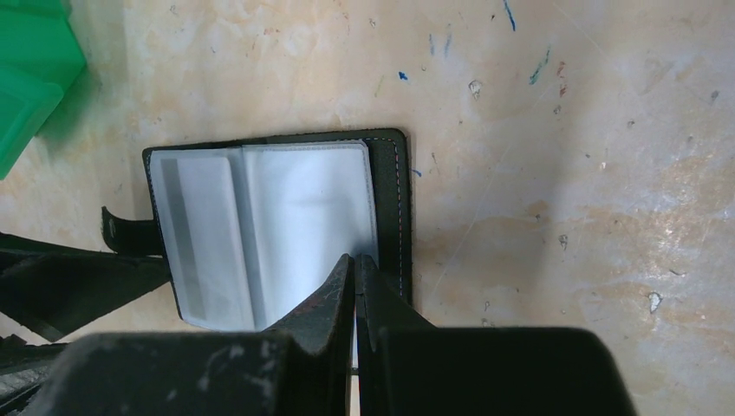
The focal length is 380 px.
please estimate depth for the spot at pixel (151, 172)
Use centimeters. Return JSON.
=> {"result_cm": 19.2}
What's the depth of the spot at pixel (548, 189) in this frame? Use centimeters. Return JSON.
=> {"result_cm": 11.7}
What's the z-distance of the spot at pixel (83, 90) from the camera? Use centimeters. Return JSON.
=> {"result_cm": 22.6}
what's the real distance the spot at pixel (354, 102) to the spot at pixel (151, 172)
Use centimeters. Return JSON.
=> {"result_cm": 12.0}
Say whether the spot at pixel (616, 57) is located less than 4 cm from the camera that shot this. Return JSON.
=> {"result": false}
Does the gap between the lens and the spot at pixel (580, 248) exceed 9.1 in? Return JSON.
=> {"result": false}
